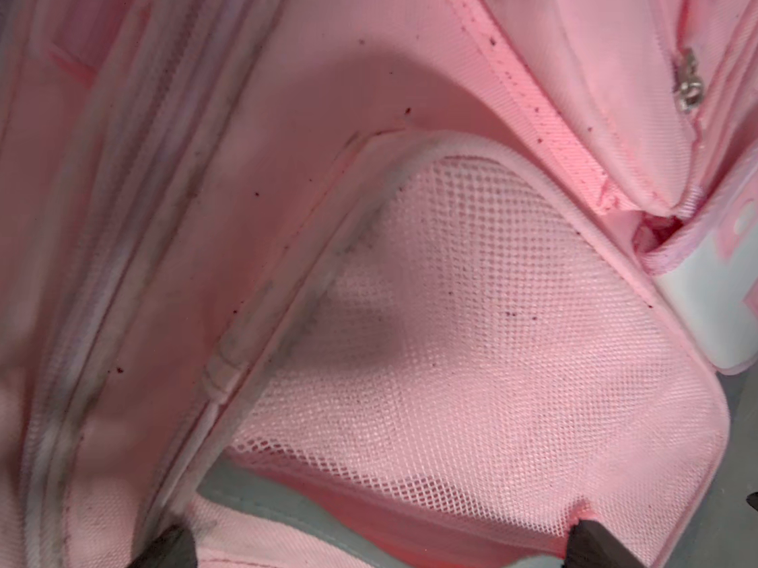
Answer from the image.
Which border of the frame, right or left, lies nearest the bag @ [529, 184]? right
If the camera swivels sideways, in which direction, left or right, is the bag @ [529, 184] lost before it is ever centred? left
